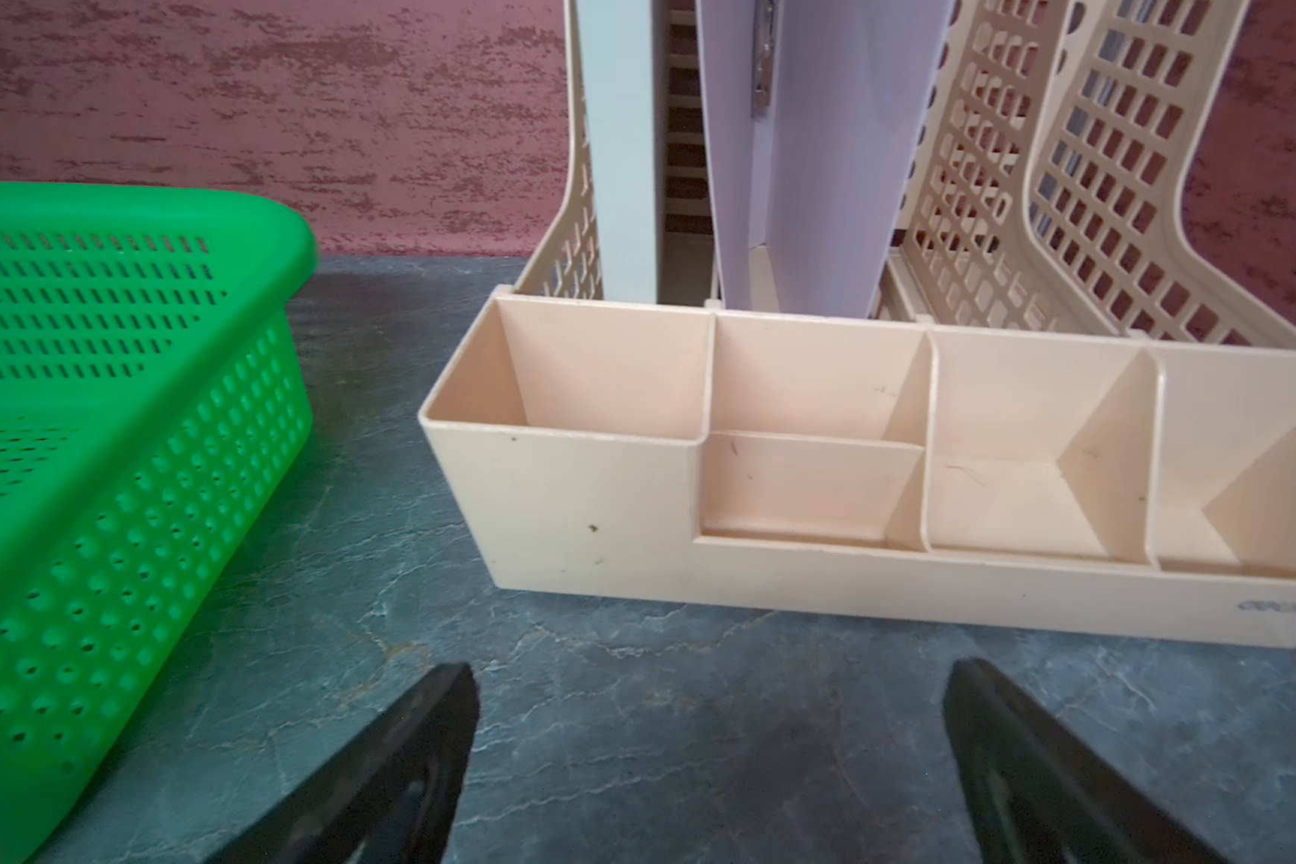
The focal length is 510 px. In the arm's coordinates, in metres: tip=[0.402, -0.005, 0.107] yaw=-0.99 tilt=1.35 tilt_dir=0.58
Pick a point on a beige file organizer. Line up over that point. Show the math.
Beige file organizer: pixel (849, 587)
Spot straight below the gripper: (700, 838)
Gap right in the picture ≈ 0.054 m
Gap up in the picture ≈ 0.064 m
Picture right, in the arm's axes = (cos(yaw), sin(yaw)) = (cos(-0.99), sin(-0.99)) = (0.549, -0.836)
Picture up, in the arm's axes = (-sin(yaw), cos(yaw)) = (0.836, 0.549)
Move = gap right · picture right + gap up · picture up = 0.054 · (0.549, -0.836) + 0.064 · (0.836, 0.549) = (0.083, -0.010) m
Goal = tip + move = (0.402, -0.005) + (0.083, -0.010) = (0.485, -0.015) m
Distance to move = √(0.083² + (-0.010)²) = 0.084 m
Lined up already (within 0.02 m)? 0.084 ≥ 0.02, so no
